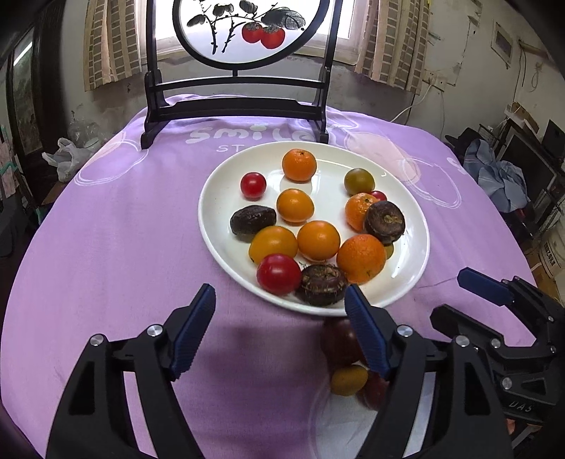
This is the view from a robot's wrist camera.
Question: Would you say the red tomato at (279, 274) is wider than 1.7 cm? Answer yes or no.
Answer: Yes.

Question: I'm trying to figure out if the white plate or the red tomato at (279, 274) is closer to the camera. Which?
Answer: The red tomato.

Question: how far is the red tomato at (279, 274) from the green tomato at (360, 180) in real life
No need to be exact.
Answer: 17 cm.

